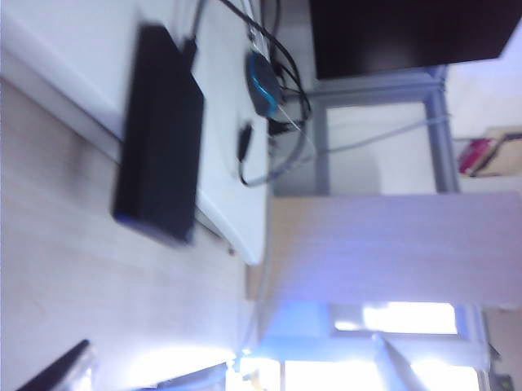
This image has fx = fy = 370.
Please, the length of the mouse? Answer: close to 0.095m
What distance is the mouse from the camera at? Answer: Estimated at 0.503m.
